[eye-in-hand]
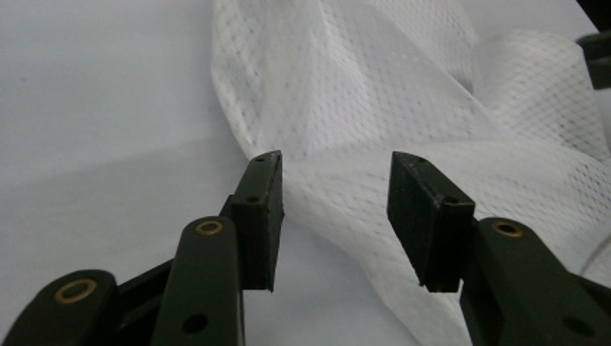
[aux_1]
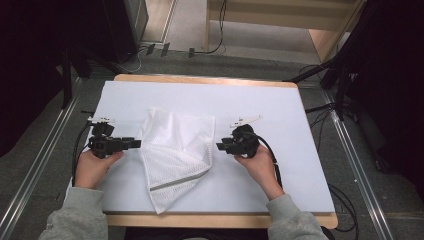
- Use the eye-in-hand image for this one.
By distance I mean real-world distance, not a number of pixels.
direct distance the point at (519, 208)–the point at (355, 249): 14.3 centimeters
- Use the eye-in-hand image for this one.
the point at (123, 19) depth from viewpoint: 15.3 centimeters
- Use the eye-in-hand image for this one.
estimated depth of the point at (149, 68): 14.9 centimeters
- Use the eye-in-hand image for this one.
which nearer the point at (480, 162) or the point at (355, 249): the point at (355, 249)
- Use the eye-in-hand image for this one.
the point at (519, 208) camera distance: 21.8 centimeters
